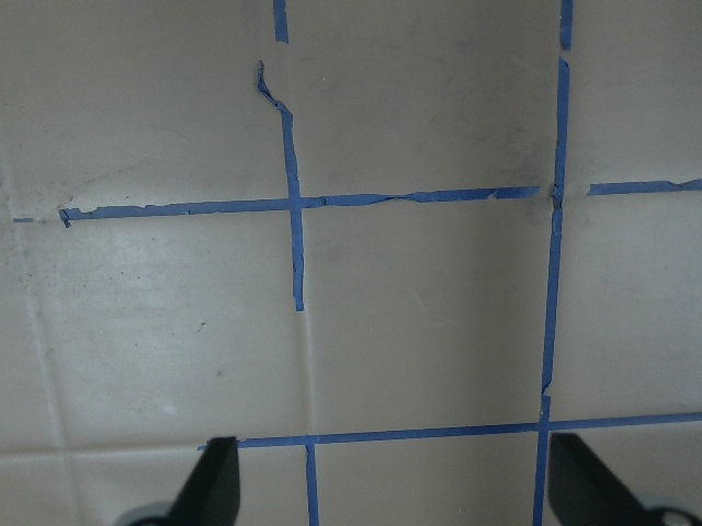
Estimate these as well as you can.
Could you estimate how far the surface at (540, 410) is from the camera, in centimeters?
The surface at (540, 410) appears at a camera distance of 51.1 cm.
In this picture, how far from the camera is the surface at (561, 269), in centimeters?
The surface at (561, 269) is at a depth of 47.6 cm.
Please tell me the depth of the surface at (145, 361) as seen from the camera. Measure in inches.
The surface at (145, 361) lies at roughly 19.0 in from the camera.
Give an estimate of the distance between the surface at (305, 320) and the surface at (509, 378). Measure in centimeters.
The surface at (305, 320) and the surface at (509, 378) sit about 21.0 cm from each other.
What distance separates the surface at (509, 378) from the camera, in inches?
The distance between the lens and the surface at (509, 378) is 19.7 in.
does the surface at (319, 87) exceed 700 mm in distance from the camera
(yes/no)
no
